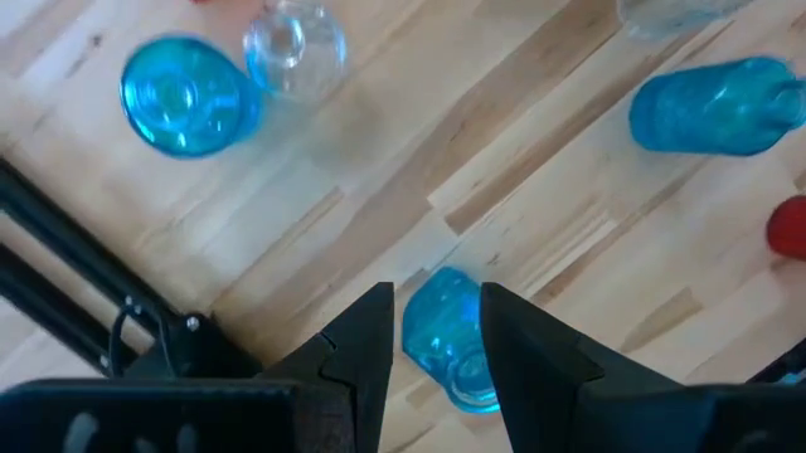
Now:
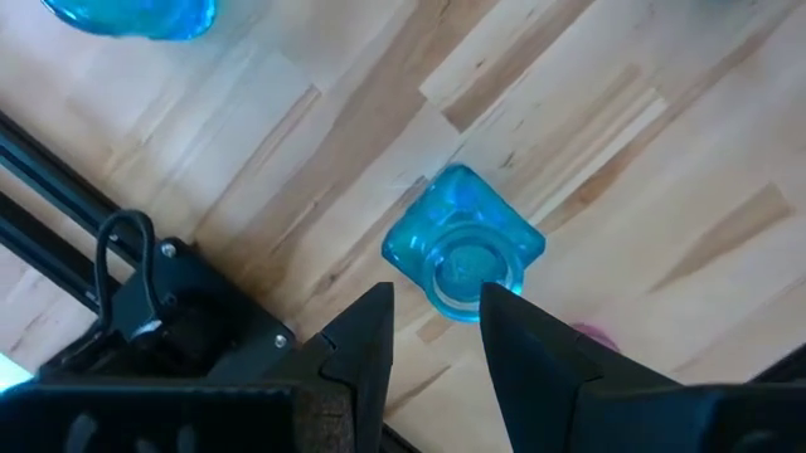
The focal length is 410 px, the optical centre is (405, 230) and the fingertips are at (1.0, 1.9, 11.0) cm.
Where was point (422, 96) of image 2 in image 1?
[429, 204]
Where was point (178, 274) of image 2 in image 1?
[195, 344]
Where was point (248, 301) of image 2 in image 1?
[261, 366]
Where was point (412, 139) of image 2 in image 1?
[417, 237]
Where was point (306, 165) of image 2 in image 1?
[324, 252]
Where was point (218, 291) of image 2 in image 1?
[235, 360]
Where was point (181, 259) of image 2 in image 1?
[200, 331]
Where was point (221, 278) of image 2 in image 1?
[235, 346]
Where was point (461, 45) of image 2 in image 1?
[463, 168]
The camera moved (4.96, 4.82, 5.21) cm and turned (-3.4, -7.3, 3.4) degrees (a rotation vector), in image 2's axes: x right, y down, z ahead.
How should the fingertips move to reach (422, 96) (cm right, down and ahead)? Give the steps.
Match in image 1: (429, 204)
Lens distortion: small
Corrected for the turn = (429, 204) rotated by (3.4, 7.3, -3.4) degrees = (480, 176)
Disparity in y = 176 - 96 = 80 px
Pixels from centre = 176 - 230 = -54 px
Depth = (focal length × move down - pixels from centre × move ahead) / disparity = (410 × 4.82 - (-54) × 5.21) / 80 = (1976.2 - (-281.34)) / 80 = 2257.54 / 80 = 28.2 cm
Right of the camera = (x - centre x) × depth / focal length = (422 - 405) × 28.2 / 410 = 1.2 cm
Down from the camera = (y - centre y) × depth / focal length = (96 - 230) × 28.2 / 410 = -9.2 cm
From the fingertips = (right, down, depth) - fingertips = (1.2, -9.2, 28.2) - (1.0, 1.9, 11.0) = (0.2, -11.1, 17.2) cm
Would closing now pinch that exact spot? no
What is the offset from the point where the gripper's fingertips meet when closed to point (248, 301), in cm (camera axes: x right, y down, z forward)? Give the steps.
Match in image 1: (261, 366)
Lens distortion: small
Corrected for the turn = (261, 366) rotated by (3.4, 7.3, -3.4) degrees = (327, 342)
Disparity in x = 327 - 248 = 79 px
Pixels from centre = 327 - 405 = -78 px
Depth = (focal length × move right - pixels from centre × move ahead) / disparity = (410 × 4.96 - (-78) × 5.21) / 79 = (2033.6 - (-406.38)) / 79 = 2439.98 / 79 = 30.9 cm
Right of the camera = (x - centre x) × depth / focal length = (248 - 405) × 30.9 / 410 = -11.8 cm
Down from the camera = (y - centre y) × depth / focal length = (301 - 230) × 30.9 / 410 = 5.4 cm
From the fingertips = (right, down, depth) - fingertips = (-11.8, 5.4, 30.9) - (1.0, 1.9, 11.0) = (-12.8, 3.5, 19.9) cm
Would closing now pinch that exact spot? no
